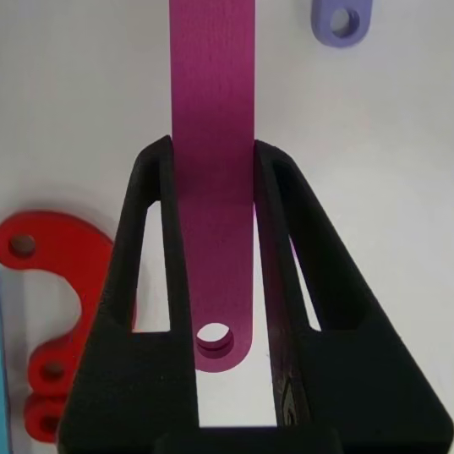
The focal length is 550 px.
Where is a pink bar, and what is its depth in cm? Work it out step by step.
Location: (224, 86)
Edges: (172, 127), (254, 127)
Apparent span = 254 - 172 = 82 px
Actual span ≈ 1.8 cm
Depth = focal length * actual span / apparent span = 550 * 1.8 / 82 = 12.1 cm
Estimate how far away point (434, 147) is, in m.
0.205
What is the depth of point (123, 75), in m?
0.185
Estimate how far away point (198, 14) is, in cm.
11.7
